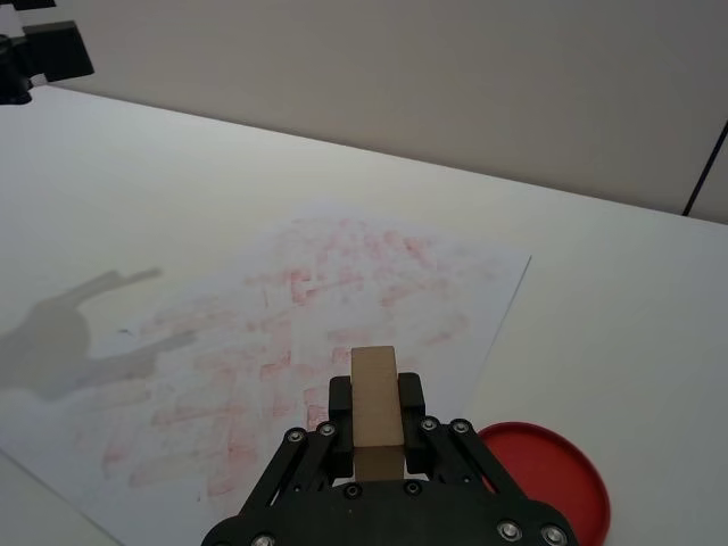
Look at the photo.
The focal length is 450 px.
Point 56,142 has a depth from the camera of 527mm.
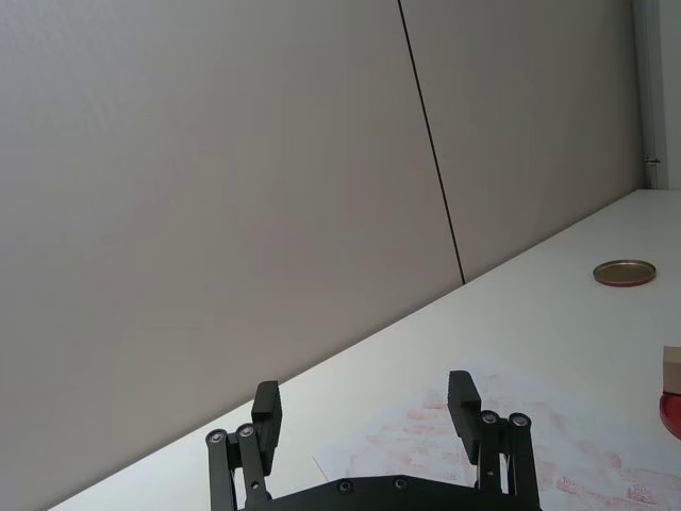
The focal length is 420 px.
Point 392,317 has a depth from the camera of 618mm.
